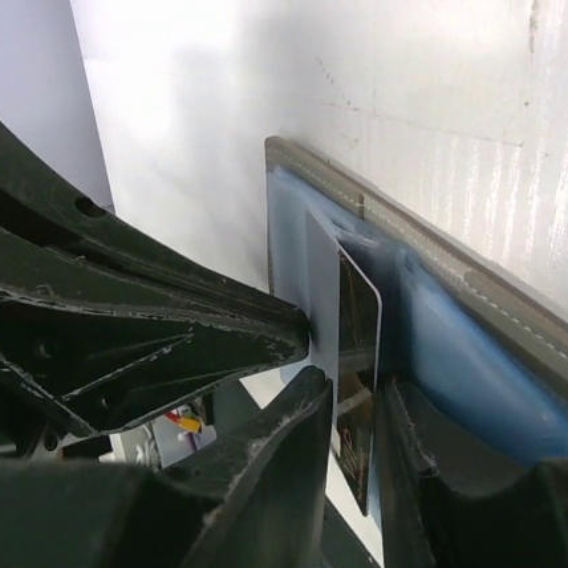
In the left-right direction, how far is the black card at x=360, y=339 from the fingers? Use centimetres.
0.3 centimetres right
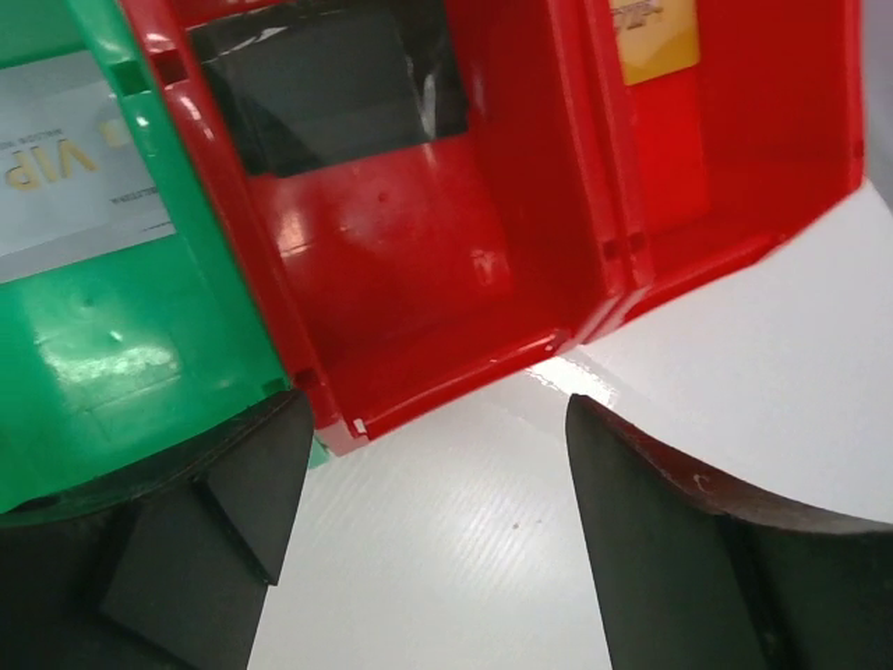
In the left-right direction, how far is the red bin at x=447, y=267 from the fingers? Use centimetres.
0.3 centimetres right
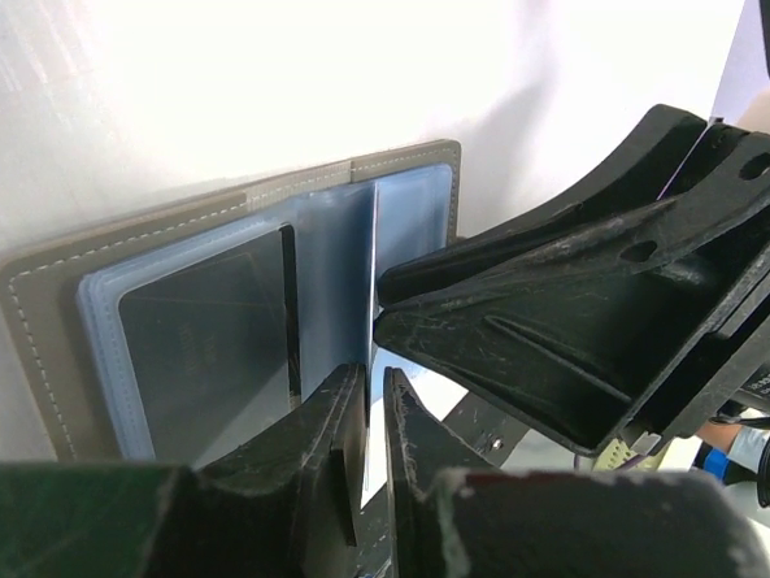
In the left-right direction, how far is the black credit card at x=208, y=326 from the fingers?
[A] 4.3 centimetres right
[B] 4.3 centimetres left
[B]
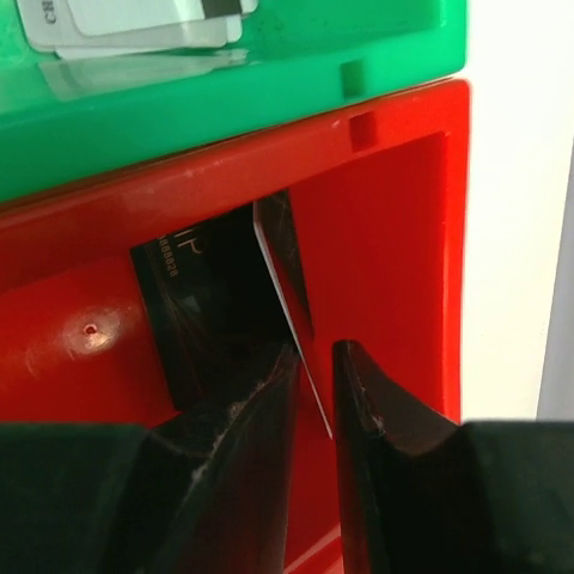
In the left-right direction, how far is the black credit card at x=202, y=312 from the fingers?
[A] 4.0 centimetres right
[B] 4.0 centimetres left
[B]
